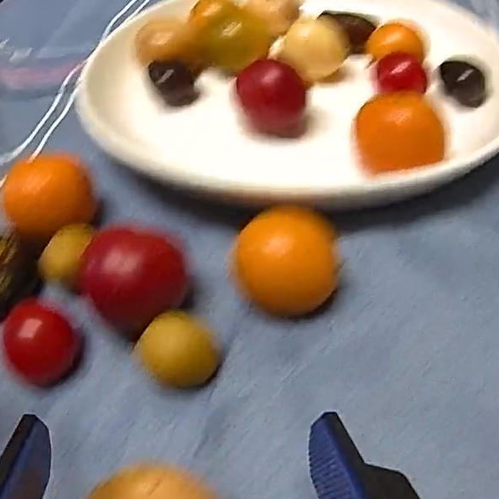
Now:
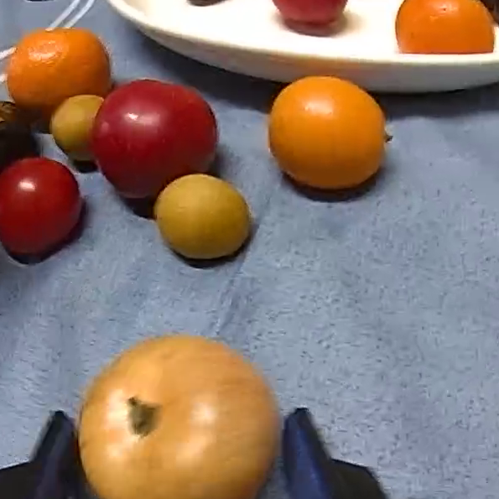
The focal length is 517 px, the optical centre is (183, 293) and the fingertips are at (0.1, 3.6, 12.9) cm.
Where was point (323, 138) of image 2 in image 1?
[282, 274]
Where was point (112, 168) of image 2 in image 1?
[101, 304]
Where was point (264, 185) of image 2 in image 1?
[232, 314]
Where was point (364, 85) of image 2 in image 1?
[322, 209]
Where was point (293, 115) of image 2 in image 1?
[256, 252]
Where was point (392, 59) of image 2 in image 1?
[347, 184]
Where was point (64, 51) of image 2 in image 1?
[52, 181]
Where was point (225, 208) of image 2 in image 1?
[195, 349]
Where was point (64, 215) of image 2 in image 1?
[62, 354]
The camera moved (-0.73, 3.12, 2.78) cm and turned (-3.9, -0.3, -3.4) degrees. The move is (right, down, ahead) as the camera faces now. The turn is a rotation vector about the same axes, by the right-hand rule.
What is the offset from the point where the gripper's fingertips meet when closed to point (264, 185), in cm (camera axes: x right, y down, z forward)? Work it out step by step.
Match in image 1: (232, 314)
Lens distortion: small
Corrected for the turn = (232, 314) rotated by (3.9, 0.3, 3.4) degrees = (234, 282)
Shift in y = 282 - 185 = 97 px
Pixels from centre = 282 - 293 = -11 px
Depth = (focal length · move down - pixels from centre · move ahead) / shift = (517 · 3.12 - (-11) · 2.78) / 97 = (1613.04 - (-30.58)) / 97 = 1643.62 / 97 = 16.9 cm
Right of the camera = (x - centre x) · depth / focal length = (264 - 183) · 16.9 / 517 = 2.6 cm
Down from the camera = (y - centre y) · depth / focal length = (185 - 293) · 16.9 / 517 = -3.5 cm
From the fingertips = (right, down, depth) - fingertips = (2.6, -3.5, 16.9) - (0.1, 3.6, 12.9) = (2.5, -7.1, 4.0) cm
Between the fingers? no
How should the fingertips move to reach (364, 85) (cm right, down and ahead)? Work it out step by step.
Match in image 1: (322, 209)
Lens distortion: too large to triangulate
Estimated depth ≈ 17.0 cm
Right of the camera ≈ 6.6 cm
Down from the camera ≈ -7.6 cm
From the fingertips = (right, down, depth) - fingertips = (6.6, -7.6, 17.0) - (0.1, 3.6, 12.9) = (6.5, -11.2, 4.1) cm
Between the fingers? no
